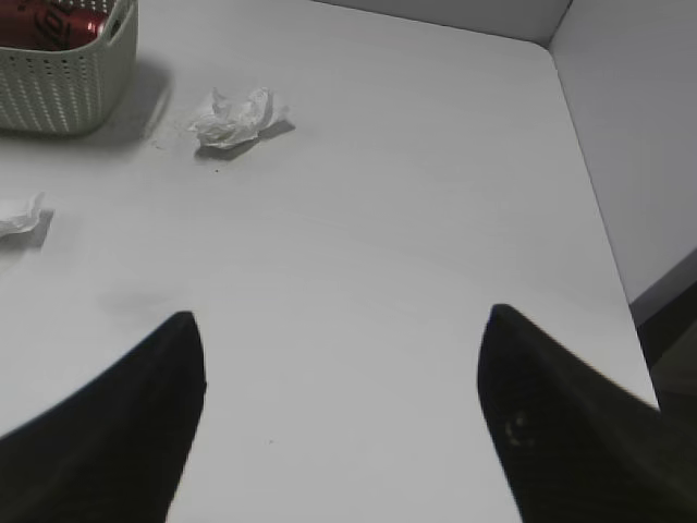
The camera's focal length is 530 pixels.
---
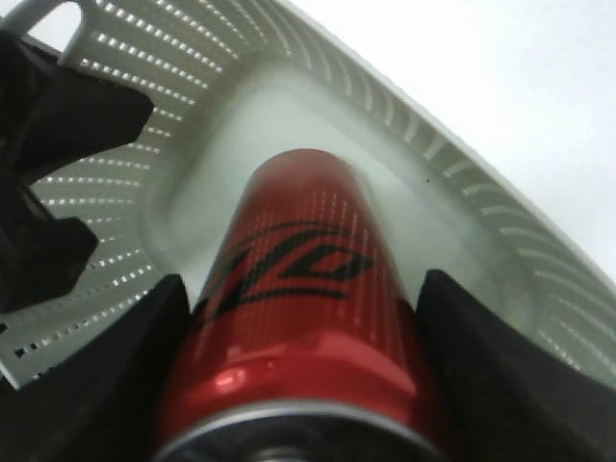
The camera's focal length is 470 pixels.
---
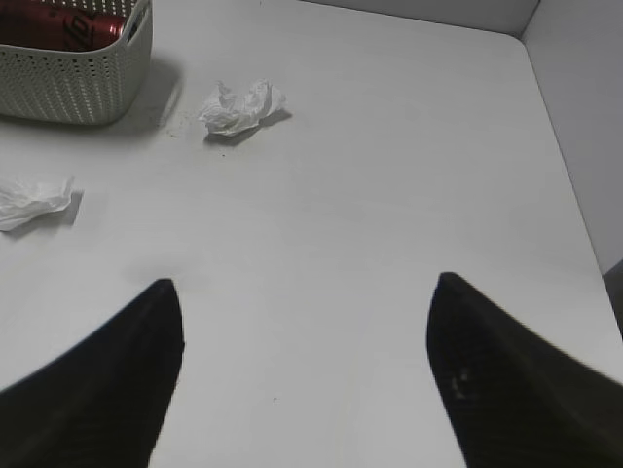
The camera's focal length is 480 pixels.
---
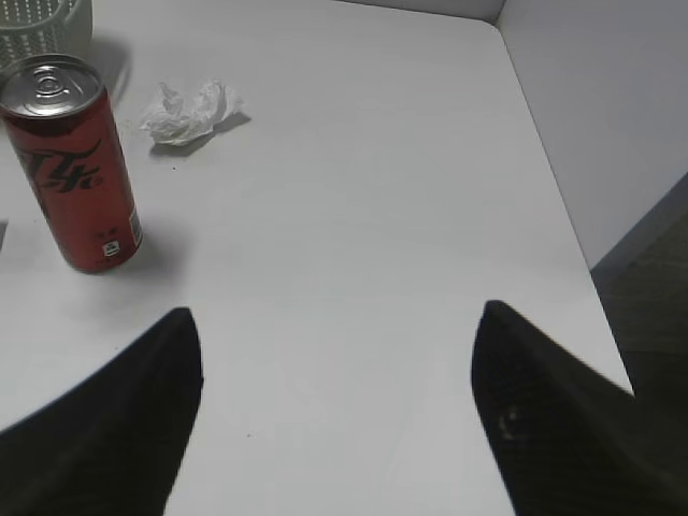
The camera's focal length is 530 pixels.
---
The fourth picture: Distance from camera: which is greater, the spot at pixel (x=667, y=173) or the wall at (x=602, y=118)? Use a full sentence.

In terms of distance to the camera, between the spot at pixel (x=667, y=173) and the wall at (x=602, y=118) the larger belongs to the wall at (x=602, y=118).

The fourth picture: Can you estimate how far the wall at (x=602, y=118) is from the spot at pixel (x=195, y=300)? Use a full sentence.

The Euclidean distance from the spot at pixel (x=195, y=300) to the wall at (x=602, y=118) measures 0.342 m.

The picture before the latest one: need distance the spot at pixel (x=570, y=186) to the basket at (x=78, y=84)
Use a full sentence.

The actual distance between the spot at pixel (x=570, y=186) and the basket at (x=78, y=84) is close to 0.455 m.

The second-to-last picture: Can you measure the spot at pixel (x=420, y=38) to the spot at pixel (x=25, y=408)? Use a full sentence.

The 3D distance between the spot at pixel (x=420, y=38) and the spot at pixel (x=25, y=408) comes to 0.609 m.

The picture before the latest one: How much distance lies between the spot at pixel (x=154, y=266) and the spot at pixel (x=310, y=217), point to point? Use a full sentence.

The vector from the spot at pixel (x=154, y=266) to the spot at pixel (x=310, y=217) has a length of 0.134 m.

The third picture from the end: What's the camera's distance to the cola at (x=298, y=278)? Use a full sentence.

From the lens, the cola at (x=298, y=278) is about 0.095 m away.

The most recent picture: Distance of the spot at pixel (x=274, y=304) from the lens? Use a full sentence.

The distance from the camera to the spot at pixel (x=274, y=304) is 0.373 m.

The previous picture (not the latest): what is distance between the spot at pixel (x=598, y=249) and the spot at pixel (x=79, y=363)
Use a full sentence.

Measured in 3D, the distance from the spot at pixel (x=598, y=249) to the spot at pixel (x=79, y=363) is 0.440 m.

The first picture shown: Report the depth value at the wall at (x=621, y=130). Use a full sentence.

The wall at (x=621, y=130) has a depth from the camera of 0.463 m.

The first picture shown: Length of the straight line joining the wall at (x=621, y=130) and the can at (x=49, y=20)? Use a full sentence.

The wall at (x=621, y=130) and the can at (x=49, y=20) sit about 0.480 m from each other.

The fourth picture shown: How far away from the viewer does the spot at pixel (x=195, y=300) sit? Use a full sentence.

The scene depth at the spot at pixel (x=195, y=300) is 0.367 m.

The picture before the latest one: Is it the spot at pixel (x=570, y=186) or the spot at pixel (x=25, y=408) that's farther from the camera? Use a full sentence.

Ranking the spot at pixel (x=570, y=186) and the spot at pixel (x=25, y=408) by depth, the farther comes out as the spot at pixel (x=570, y=186).

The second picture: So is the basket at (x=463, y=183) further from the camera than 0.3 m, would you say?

No

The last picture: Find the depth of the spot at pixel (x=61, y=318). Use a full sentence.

Along the camera's viewing axis, the spot at pixel (x=61, y=318) is 0.347 m out.

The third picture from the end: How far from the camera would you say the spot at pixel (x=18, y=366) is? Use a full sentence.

The scene depth at the spot at pixel (x=18, y=366) is 0.185 m.

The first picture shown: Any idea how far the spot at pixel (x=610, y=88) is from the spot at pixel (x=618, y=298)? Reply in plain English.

Straight-line distance, the spot at pixel (x=610, y=88) to the spot at pixel (x=618, y=298): 0.197 m.

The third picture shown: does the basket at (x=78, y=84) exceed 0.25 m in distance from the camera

Yes

